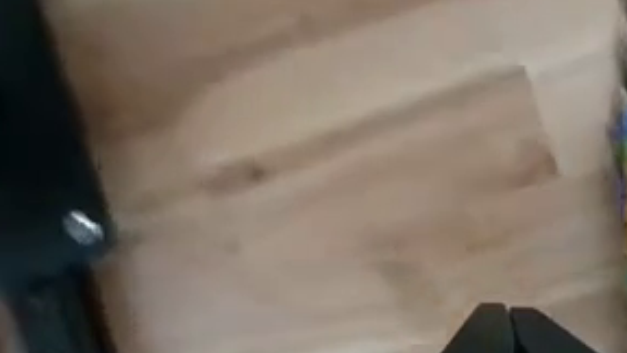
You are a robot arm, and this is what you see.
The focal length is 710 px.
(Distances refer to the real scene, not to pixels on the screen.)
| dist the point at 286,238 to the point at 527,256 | 9.0 centimeters |
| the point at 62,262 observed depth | 25.8 centimeters |
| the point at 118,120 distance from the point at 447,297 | 14.0 centimeters |
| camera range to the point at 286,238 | 27.0 centimeters |
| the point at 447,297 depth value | 25.6 centimeters |
